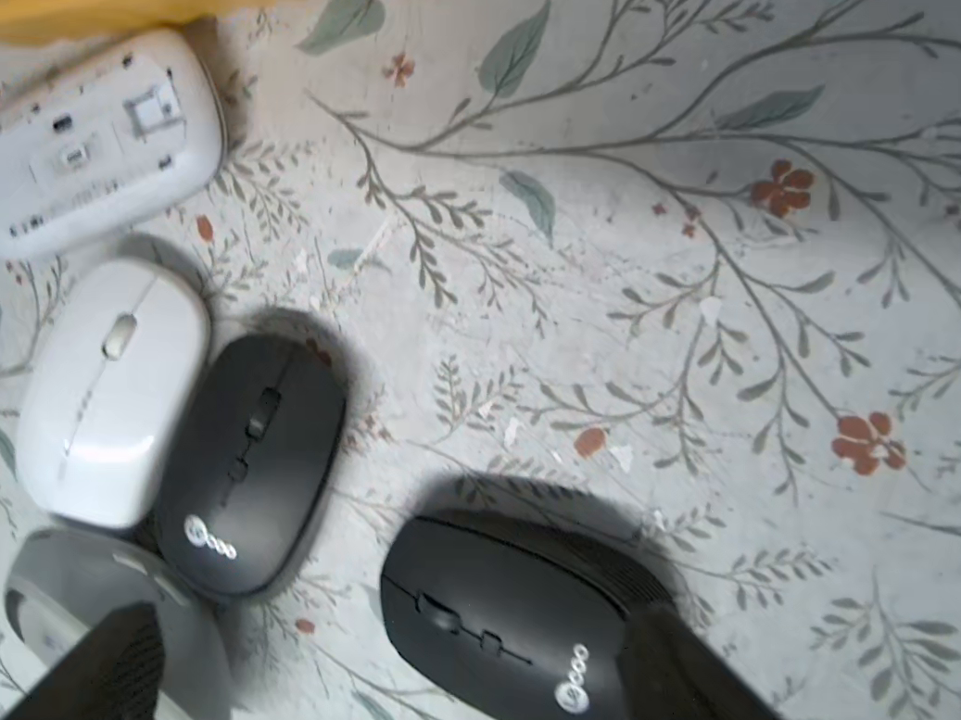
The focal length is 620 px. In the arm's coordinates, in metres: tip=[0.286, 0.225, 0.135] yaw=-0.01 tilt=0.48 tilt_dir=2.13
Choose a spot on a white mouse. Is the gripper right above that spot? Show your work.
White mouse: at (119, 366)
Going straight down, the gripper lands at: (500, 413)
Offset right in the image ≈ -0.135 m
Offset up in the image ≈ 0.014 m
Image right, in the arm's axes = (cos(yaw), sin(yaw)) = (cos(-0.01), sin(-0.01)) = (1.000, -0.010)
Image up, in the arm's axes = (-sin(yaw), cos(yaw)) = (0.010, 1.000)
Move = offset right · image right + offset up · image up = -0.135 · (1.000, -0.010) + 0.014 · (0.010, 1.000) = (-0.135, 0.015) m
Target = tip + move = (0.286, 0.225) + (-0.135, 0.015) = (0.151, 0.240) m
Distance to move = √((-0.135)² + 0.015²) = 0.136 m
Lined up (within 0.02 m)? 0.136 ≥ 0.02, so no
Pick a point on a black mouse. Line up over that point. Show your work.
Black mouse: at (508, 601)
Going straight down, the gripper lands at: (500, 413)
Offset right in the image ≈ 0.006 m
Offset up in the image ≈ -0.050 m
Image right, in the arm's axes = (cos(yaw), sin(yaw)) = (cos(-0.01), sin(-0.01)) = (1.000, -0.010)
Image up, in the arm's axes = (-sin(yaw), cos(yaw)) = (0.010, 1.000)
Move = offset right · image right + offset up · image up = 0.006 · (1.000, -0.010) + (-0.050) · (0.010, 1.000) = (0.005, -0.050) m
Target = tip + move = (0.286, 0.225) + (0.005, -0.050) = (0.291, 0.175) m
Distance to move = √(0.005² + (-0.050)²) = 0.050 m
Lined up to begin with (within 0.02 m)? 0.050 ≥ 0.02, so no
